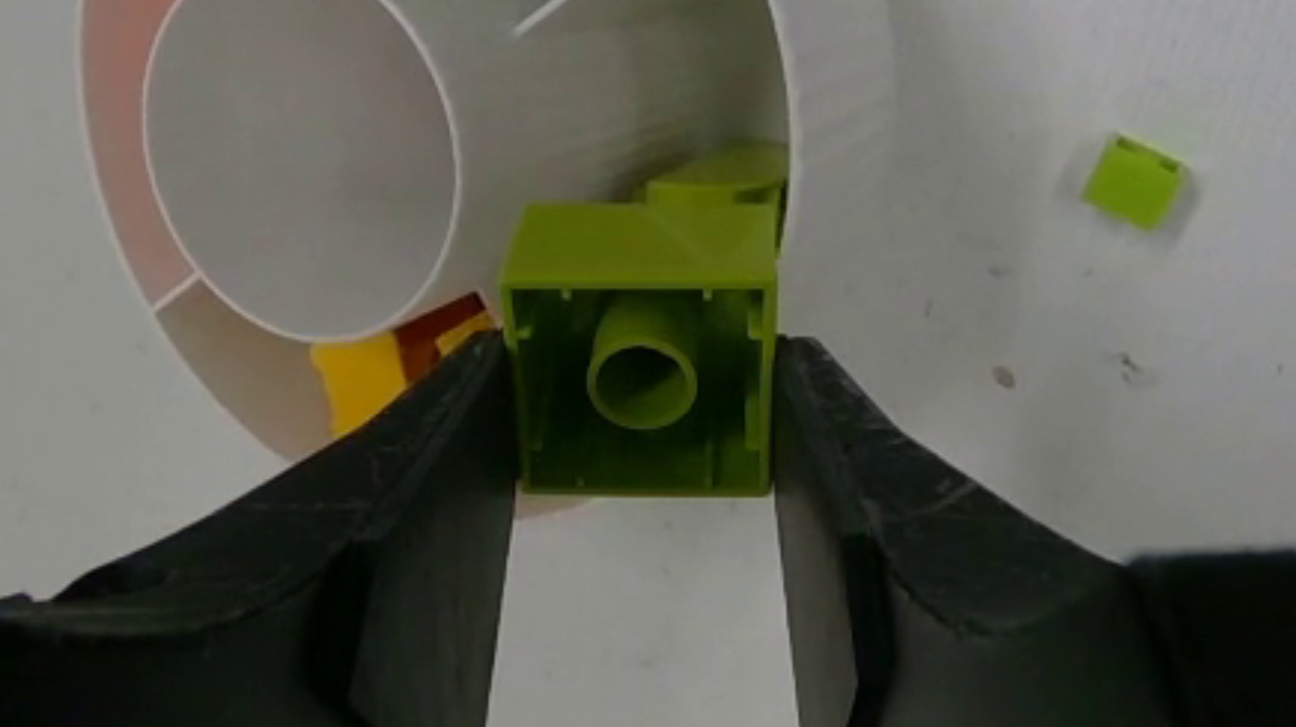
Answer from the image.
Is the small green brick seen at (x=1133, y=183) skinnier than 40 mm?
[1] No
[2] Yes
[2]
Tell me which way the small green brick seen at (x=1133, y=183) should move sideways to be centred in the frame.
[1] left
[2] right
[1]
